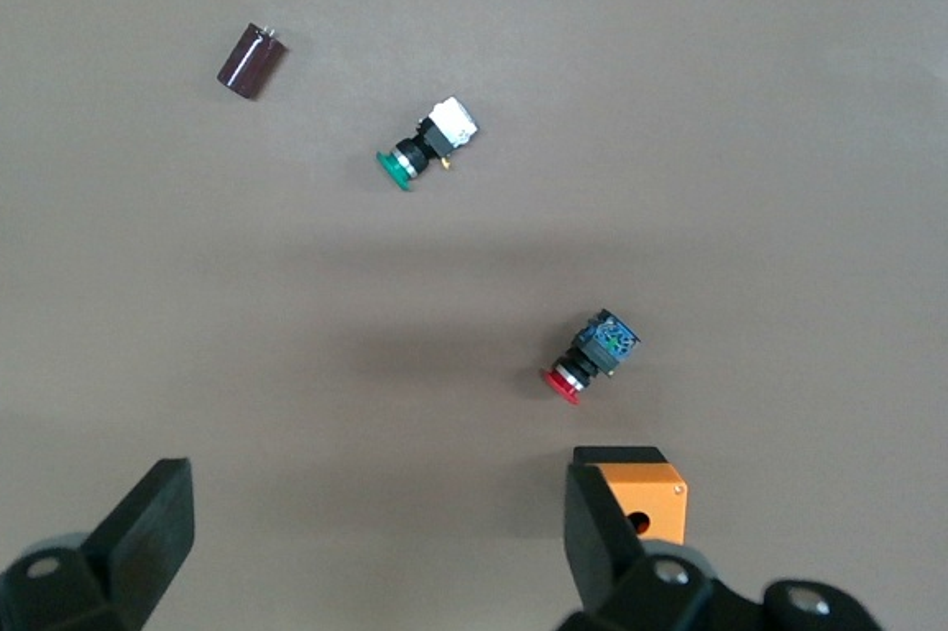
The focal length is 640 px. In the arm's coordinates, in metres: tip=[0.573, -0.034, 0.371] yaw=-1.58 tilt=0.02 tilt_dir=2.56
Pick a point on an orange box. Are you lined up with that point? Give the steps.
Orange box: at (644, 495)
Where the gripper would land: (413, 259)
Error right in the picture ≈ 0.185 m
Error up in the picture ≈ -0.186 m
Picture right, in the arm's axes = (cos(yaw), sin(yaw)) = (cos(-1.58), sin(-1.58)) = (-0.009, -1.000)
Picture up, in the arm's axes = (-sin(yaw), cos(yaw)) = (1.000, -0.009)
Move = error right * picture right + error up * picture up = 0.185 * (-0.009, -1.000) + (-0.186) * (1.000, -0.009) = (-0.188, -0.183) m
New position = tip + move = (0.573, -0.034) + (-0.188, -0.183) = (0.385, -0.217) m
Distance to move = sqrt((-0.188)^2 + (-0.183)^2) = 0.262 m
Lined up (within 0.02 m)? 0.262 >= 0.02, so no
